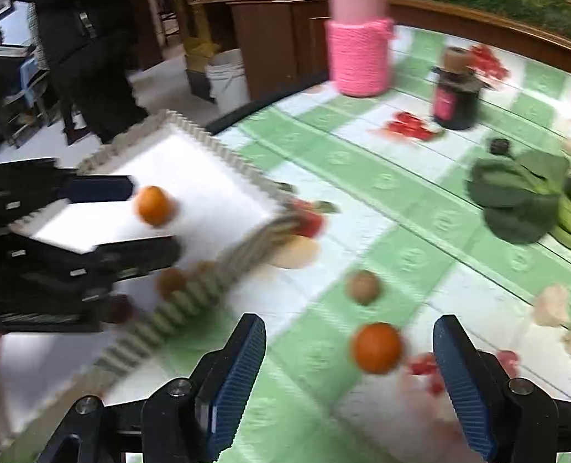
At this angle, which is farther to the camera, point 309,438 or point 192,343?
point 192,343

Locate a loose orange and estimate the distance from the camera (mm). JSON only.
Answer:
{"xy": [375, 347], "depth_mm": 170}

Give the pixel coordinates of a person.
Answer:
(73, 17)

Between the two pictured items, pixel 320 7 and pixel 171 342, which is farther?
pixel 320 7

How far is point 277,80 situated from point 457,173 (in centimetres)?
142.1

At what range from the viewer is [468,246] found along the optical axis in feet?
0.760

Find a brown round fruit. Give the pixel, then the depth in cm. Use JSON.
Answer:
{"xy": [363, 286], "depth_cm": 20.8}

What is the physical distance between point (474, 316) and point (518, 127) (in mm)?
282

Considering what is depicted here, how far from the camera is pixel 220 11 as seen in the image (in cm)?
169.8

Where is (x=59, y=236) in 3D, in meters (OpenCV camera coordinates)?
(-0.243, 0.005, 0.304)

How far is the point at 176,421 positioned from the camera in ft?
0.217

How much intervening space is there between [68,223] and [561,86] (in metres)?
0.613

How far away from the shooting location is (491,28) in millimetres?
806

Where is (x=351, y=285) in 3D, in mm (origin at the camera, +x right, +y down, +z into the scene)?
(42, 35, 214)

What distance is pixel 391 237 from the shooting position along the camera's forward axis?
0.825 feet

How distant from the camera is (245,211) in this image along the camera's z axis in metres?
0.288

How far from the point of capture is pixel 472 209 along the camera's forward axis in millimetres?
255

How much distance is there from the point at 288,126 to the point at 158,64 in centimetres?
361.3

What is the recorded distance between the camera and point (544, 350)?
6.47 inches

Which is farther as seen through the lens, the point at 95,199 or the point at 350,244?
the point at 350,244
